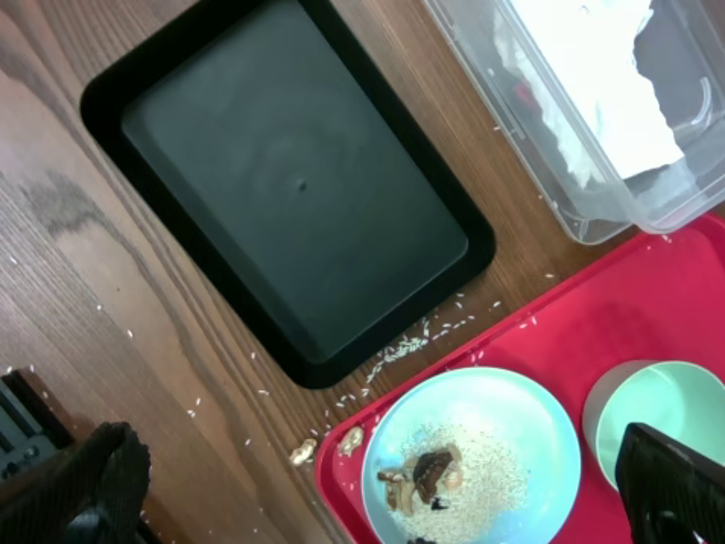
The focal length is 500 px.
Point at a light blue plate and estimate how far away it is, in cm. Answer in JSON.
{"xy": [508, 397], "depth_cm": 42.1}
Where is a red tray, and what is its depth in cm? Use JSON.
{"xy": [666, 301], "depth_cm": 43.4}
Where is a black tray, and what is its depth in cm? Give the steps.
Pixel: (251, 123)
Edge pixels: (188, 251), (394, 92)
Span in pixels = √((394 − 188)² + (251 − 92)²) = 260 px
Real span ≈ 20.8 cm
Distance from the camera = focal length × real span ÷ span in pixels = 500 × 20.8 ÷ 260 = 40.0 cm
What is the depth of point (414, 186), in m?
0.40
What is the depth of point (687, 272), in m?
0.43
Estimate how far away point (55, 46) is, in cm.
37.0
